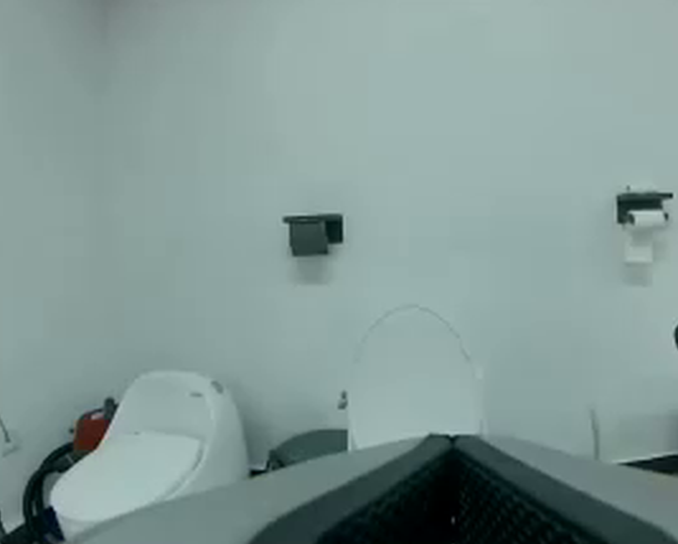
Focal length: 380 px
Let me know the depth of the spot at <280, 374>. Use feet. Answer in a sentence.
I'd say 5.0 feet.
Let me know the depth of the spot at <130, 11>. Use feet. Answer in a sentence.
I'd say 5.4 feet.
Let me know the depth of the spot at <234, 258>. Use feet. Answer in a sentence.
I'd say 5.0 feet.
Let me know the depth of the spot at <323, 26>. Use feet. Answer in a sentence.
I'd say 4.4 feet.
Let me know the depth of the spot at <493, 341>. Use feet. Answer in a sentence.
I'd say 4.1 feet.
Let me know the depth of the spot at <366, 72>. Use feet. Answer in a sentence.
I'd say 4.3 feet.
What depth does the camera see the spot at <531, 133> at, in feet? Tell me briefly.
3.8 feet.
